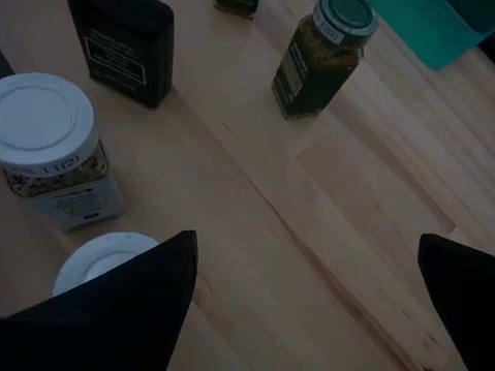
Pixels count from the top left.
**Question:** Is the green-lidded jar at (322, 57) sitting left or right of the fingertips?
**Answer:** right

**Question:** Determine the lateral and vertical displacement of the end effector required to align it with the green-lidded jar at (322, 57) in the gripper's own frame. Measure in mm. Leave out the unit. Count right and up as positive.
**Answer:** (18, 58)

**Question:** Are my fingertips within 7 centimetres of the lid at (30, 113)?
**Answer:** No.

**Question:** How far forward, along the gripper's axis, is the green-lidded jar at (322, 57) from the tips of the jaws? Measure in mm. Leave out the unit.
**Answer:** 163

